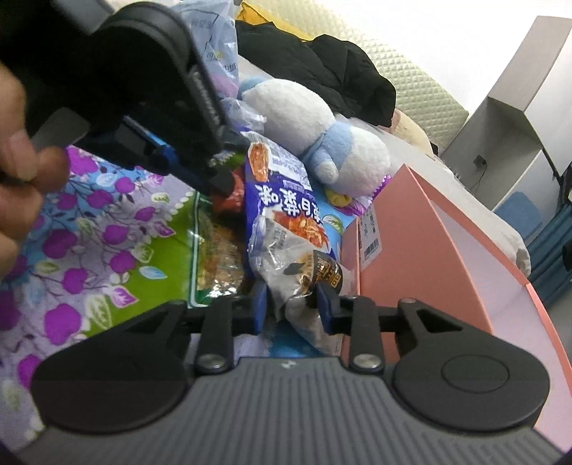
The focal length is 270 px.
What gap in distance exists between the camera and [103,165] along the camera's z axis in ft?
0.630

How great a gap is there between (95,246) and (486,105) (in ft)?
7.623

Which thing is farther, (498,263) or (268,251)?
(498,263)

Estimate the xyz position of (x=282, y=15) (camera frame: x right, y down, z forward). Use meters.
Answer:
(-0.053, -1.352, 1.345)

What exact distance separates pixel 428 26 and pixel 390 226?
1995 mm

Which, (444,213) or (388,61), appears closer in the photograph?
(444,213)

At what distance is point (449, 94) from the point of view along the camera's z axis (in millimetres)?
1517

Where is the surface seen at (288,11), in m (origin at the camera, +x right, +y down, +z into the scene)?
(-0.013, -1.378, 1.333)

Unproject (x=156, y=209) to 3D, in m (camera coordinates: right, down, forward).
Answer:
(-0.109, -0.010, 0.197)

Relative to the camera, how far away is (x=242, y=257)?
0.678 ft

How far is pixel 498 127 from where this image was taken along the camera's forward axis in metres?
1.551

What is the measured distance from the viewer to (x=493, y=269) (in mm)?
307

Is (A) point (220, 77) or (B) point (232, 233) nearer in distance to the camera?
(B) point (232, 233)

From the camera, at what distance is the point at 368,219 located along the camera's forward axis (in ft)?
0.908

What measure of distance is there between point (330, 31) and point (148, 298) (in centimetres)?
184.1

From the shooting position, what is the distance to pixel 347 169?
0.333 meters

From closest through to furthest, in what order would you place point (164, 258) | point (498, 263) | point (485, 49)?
point (164, 258)
point (498, 263)
point (485, 49)

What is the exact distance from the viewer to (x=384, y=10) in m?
1.310

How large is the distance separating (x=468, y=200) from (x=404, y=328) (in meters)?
0.896

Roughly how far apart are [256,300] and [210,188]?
0.385ft

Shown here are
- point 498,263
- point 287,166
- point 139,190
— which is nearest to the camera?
point 139,190

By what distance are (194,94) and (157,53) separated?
2.7cm

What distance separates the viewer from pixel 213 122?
0.369 feet
